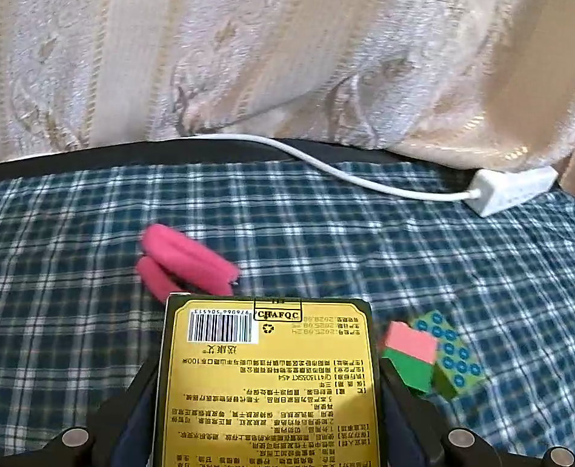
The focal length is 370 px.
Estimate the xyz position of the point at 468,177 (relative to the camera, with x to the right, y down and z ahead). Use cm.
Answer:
(21.6, -7.0, 40.7)

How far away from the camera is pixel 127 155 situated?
1.142 ft

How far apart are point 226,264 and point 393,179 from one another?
222mm

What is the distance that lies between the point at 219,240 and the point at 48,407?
0.170 metres

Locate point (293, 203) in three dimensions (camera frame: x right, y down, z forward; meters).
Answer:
(0.005, -0.026, 0.326)

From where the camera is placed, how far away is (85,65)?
0.287 metres

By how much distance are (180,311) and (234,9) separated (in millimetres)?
281

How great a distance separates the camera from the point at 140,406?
83mm

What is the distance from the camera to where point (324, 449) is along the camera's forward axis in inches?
3.34

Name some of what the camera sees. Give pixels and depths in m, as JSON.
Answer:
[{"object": "gold-and-green box", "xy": [269, 400], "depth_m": 0.092}]

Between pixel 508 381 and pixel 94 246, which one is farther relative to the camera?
pixel 94 246

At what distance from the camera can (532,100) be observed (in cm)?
32.7

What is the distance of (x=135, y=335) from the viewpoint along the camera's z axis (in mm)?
209

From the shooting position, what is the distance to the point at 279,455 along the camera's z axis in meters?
0.083

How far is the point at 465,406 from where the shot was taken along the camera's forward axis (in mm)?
202

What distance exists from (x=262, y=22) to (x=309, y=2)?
47 millimetres

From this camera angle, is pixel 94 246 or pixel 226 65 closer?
pixel 94 246

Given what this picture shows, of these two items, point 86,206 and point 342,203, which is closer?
point 86,206
